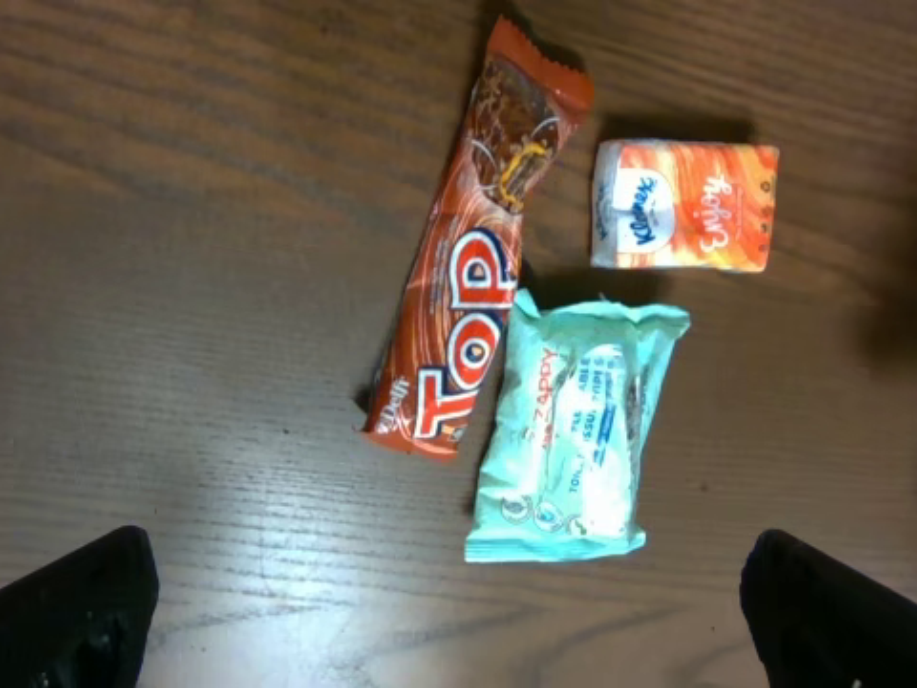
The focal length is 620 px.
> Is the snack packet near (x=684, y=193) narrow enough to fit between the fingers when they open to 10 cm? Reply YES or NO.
YES.
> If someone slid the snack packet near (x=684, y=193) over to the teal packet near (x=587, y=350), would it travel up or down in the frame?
Down.
